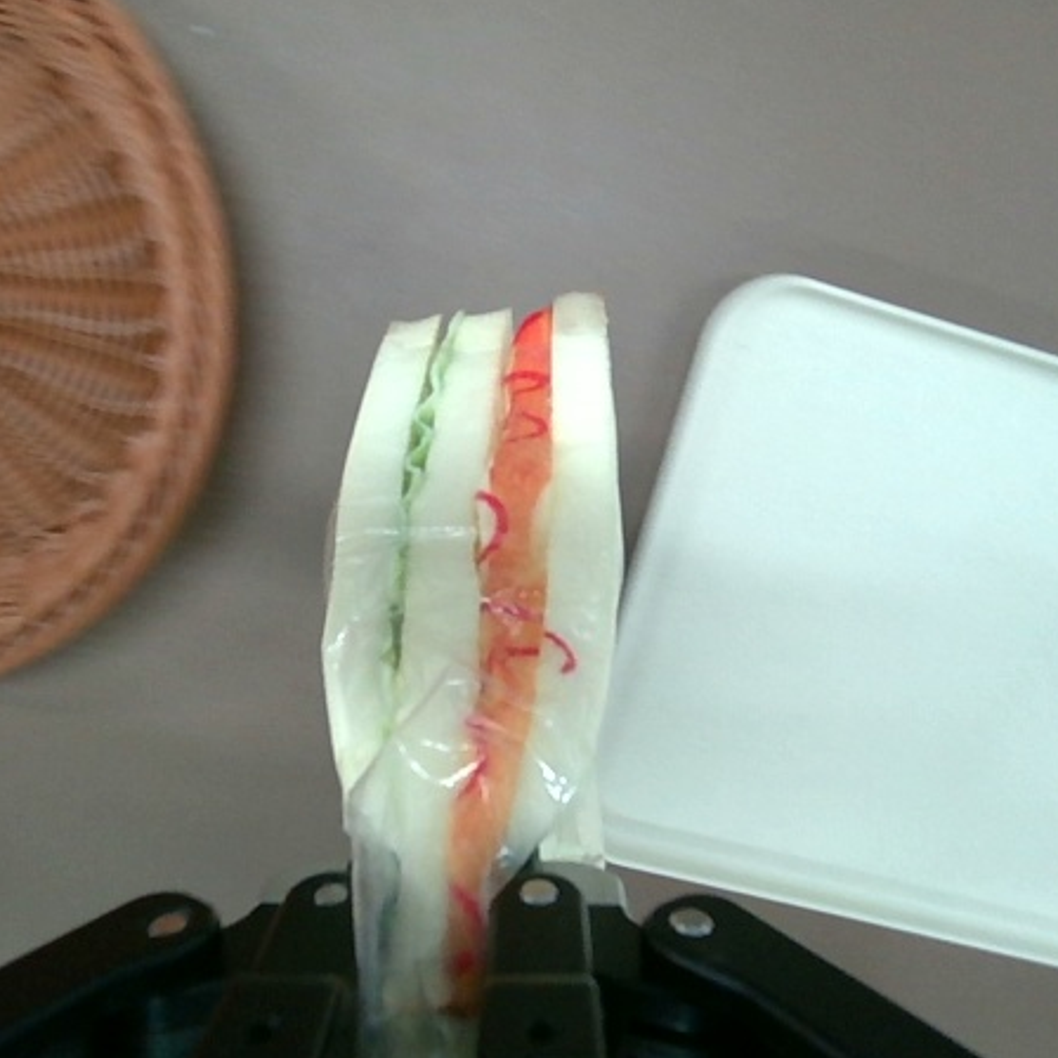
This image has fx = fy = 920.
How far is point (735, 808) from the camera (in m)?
0.42
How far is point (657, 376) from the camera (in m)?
0.38
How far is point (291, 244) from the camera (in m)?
0.36
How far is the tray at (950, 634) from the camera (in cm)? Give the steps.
Actual size ~ 27.4 cm
Opposite edges: (920, 934), (1056, 357)
Size in pixels = sqrt((1056 - 920)**2 + (934 - 357)**2) = 593 px
Distance from the camera = focal length * actual size / size in pixels = 920 * 27.4 / 593 = 42.5 cm
